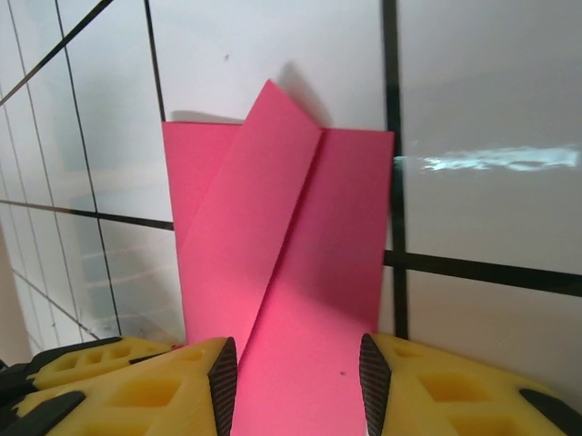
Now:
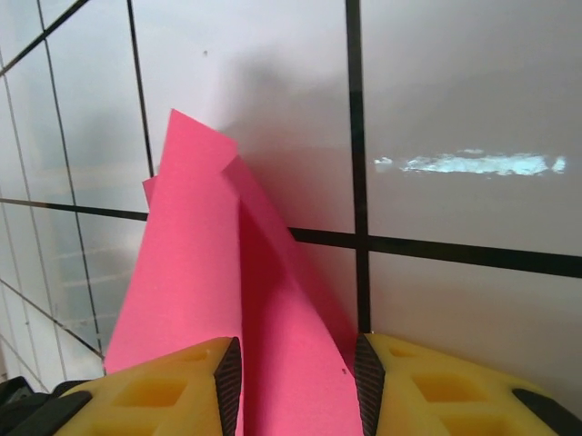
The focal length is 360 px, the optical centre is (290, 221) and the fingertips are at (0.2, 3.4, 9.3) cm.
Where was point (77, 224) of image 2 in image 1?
[99, 226]
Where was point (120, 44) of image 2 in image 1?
[138, 46]
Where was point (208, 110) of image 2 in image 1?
[229, 113]
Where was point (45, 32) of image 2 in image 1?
[65, 39]
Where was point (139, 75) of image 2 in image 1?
[157, 76]
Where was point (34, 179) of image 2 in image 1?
[56, 181]
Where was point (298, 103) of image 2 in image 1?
[328, 103]
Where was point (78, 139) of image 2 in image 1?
[96, 141]
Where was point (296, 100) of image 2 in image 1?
[325, 99]
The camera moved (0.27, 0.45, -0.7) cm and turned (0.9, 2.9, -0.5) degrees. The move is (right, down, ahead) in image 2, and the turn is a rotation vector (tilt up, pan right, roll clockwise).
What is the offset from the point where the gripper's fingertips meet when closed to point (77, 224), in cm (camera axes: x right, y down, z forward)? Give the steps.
Match in image 1: (99, 226)
Lens distortion: small
Without the rotation = (99, 226) rotated by (-0.9, -2.9, 0.5) degrees = (75, 230)
Parallax in y = 230 − 224 = 6 px, too small to triangulate
Depth ≈ 22.3 cm
Right of the camera = (x − centre x) × depth / focal length = (77 − 290) × 22.3 / 360 = -13.2 cm
Down from the camera = (y − centre y) × depth / focal length = (224 − 221) × 22.3 / 360 = 0.2 cm
From the fingertips = (right, down, depth) − fingertips = (-13.2, 0.2, 22.3) − (0.2, 3.4, 9.3) = (-13.4, -3.2, 13.0) cm
Would the fingertips close on that exact spot? no
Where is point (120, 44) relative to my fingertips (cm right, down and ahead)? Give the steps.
Match in image 1: (138, 46)
Lens distortion: small
Without the rotation = (138, 46) rotated by (-0.9, -2.9, 0.5) degrees = (119, 48)
Parallax in y = 48 − 44 = 4 px, too small to triangulate
Depth ≈ 15.0 cm
Right of the camera ≈ -7.2 cm
Down from the camera ≈ -7.5 cm
From the fingertips = (right, down, depth) − fingertips = (-7.2, -7.5, 15.0) − (0.2, 3.4, 9.3) = (-7.4, -10.9, 5.7) cm
Would the fingertips close on that exact spot? no
